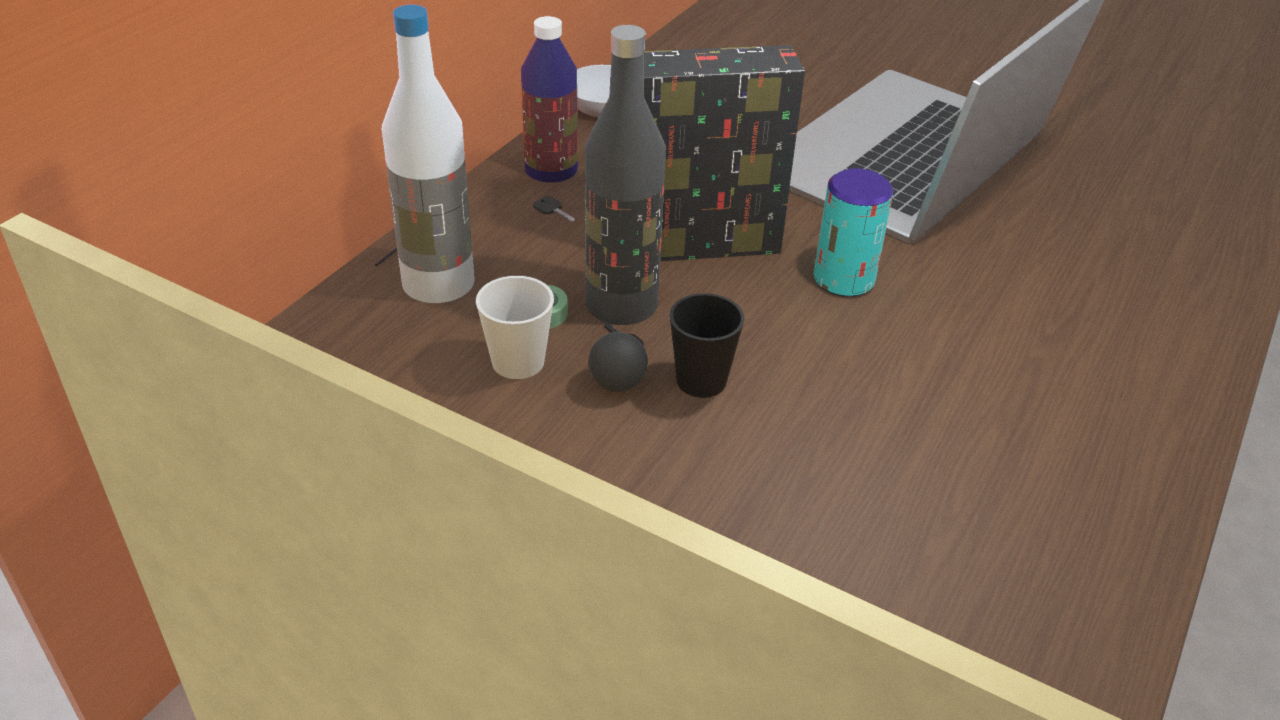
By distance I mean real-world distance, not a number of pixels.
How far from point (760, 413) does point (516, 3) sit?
3.439 feet

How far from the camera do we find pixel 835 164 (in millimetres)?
1422

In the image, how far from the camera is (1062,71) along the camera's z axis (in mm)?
1418

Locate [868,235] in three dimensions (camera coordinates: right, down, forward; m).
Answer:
(0.231, -0.126, 1.191)

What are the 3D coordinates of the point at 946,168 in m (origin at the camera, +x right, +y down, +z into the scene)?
(0.324, -0.202, 1.243)

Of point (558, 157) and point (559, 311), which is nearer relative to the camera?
point (559, 311)

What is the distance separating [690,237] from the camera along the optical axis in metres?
1.268

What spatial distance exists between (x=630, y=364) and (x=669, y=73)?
290mm

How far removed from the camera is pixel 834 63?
5.400ft

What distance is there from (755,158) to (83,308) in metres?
0.651

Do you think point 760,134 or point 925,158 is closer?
point 760,134

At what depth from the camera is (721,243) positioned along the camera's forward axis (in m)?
1.279

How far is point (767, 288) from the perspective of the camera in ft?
4.111

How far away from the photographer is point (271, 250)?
1.593 metres

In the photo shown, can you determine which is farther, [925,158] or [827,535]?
[925,158]

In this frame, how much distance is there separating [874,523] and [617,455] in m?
0.234

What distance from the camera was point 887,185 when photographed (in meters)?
1.187
